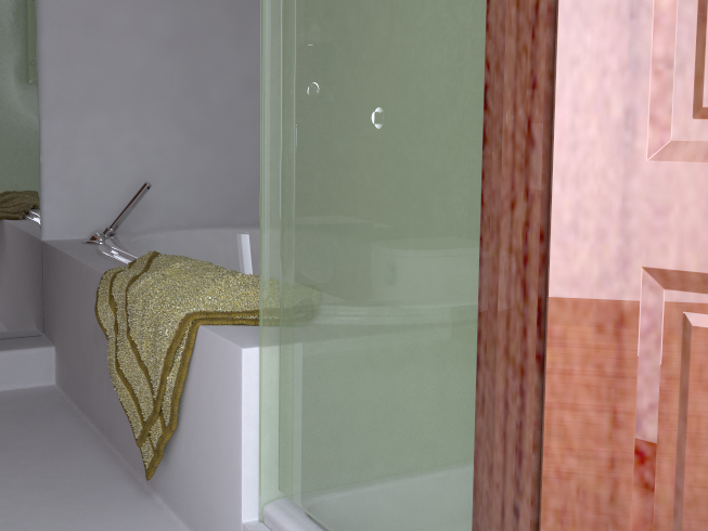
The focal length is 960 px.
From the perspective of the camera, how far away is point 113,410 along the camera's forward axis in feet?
8.38

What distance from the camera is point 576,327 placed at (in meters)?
0.84

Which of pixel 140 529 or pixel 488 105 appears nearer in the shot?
pixel 488 105

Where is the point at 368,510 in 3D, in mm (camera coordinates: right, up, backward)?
(22, -374, -1487)

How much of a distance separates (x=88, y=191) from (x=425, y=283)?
2.28 meters

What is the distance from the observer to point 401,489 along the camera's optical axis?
139 cm

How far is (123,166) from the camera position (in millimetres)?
3372

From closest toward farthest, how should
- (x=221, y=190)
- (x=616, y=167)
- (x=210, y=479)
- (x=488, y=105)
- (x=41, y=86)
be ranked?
(x=616, y=167) → (x=488, y=105) → (x=210, y=479) → (x=41, y=86) → (x=221, y=190)

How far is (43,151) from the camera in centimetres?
324

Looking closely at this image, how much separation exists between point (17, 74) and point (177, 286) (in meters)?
1.39

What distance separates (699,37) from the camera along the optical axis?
2.49 feet

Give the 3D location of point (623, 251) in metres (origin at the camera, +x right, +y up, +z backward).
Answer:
(0.23, 0.01, -0.81)

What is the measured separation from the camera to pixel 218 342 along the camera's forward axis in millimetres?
1846

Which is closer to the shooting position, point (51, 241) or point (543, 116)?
point (543, 116)

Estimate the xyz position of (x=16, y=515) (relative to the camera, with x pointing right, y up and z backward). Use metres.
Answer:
(-0.73, -0.54, -2.14)

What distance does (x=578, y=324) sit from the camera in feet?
2.76

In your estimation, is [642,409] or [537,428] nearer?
[642,409]

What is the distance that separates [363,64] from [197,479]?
99 cm

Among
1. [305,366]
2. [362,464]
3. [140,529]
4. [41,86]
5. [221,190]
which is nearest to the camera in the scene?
[362,464]

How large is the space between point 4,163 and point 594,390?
2.73 metres

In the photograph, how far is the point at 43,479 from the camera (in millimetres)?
2346

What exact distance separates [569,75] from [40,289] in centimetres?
276

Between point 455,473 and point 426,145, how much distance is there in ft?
1.43
